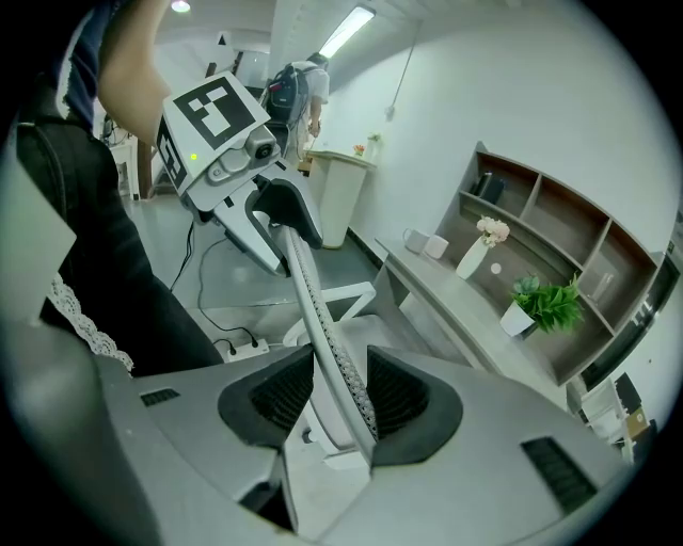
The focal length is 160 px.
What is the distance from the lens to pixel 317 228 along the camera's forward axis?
0.611 feet

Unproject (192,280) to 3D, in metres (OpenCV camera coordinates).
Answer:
(-0.811, 0.057, 0.688)

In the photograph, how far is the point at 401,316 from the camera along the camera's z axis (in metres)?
0.929

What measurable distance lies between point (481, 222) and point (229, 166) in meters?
0.766

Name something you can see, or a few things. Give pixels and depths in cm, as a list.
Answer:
- backrest (320,321): 11.9 cm

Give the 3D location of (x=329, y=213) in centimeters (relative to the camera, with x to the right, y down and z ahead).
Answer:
(-10.3, -46.3, 126.6)

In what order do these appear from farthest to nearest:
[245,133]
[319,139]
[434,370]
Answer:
[319,139], [245,133], [434,370]

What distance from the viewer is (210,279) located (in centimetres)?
73.9

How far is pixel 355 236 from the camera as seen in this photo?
5.310ft

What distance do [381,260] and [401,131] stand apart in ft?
3.573

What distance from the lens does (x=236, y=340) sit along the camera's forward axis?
2.529ft

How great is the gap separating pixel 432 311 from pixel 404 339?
405 millimetres

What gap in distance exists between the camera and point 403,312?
1.030 meters

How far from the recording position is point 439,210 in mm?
860

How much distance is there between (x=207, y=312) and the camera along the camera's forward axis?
0.622m

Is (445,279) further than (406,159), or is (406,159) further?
(406,159)

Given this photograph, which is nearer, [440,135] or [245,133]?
[245,133]

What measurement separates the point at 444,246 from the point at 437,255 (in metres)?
0.054
